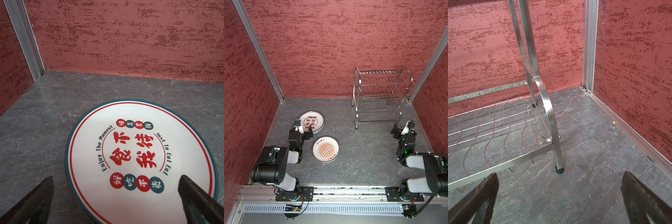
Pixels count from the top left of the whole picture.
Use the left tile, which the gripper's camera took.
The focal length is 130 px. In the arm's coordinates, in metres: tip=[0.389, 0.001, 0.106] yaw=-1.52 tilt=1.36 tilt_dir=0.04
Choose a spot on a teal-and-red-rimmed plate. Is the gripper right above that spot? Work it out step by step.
Teal-and-red-rimmed plate: pixel (139, 151)
Going straight down, the gripper lands at: (113, 208)
Offset right in the image ≈ 0.040 m
Offset up in the image ≈ 0.071 m
Image right, in the arm's axes = (cos(yaw), sin(yaw)) = (cos(-1.52), sin(-1.52)) = (0.051, -0.999)
Image up, in the arm's axes = (-sin(yaw), cos(yaw)) = (0.999, 0.051)
Move = offset right × image right + offset up × image up = 0.040 × (0.051, -0.999) + 0.071 × (0.999, 0.051) = (0.073, -0.036) m
New position = tip + move = (0.389, 0.001) + (0.073, -0.036) = (0.462, -0.035) m
Length of the move = √(0.073² + (-0.036)²) = 0.081 m
Lined up (within 0.02 m)? 0.081 ≥ 0.02, so no
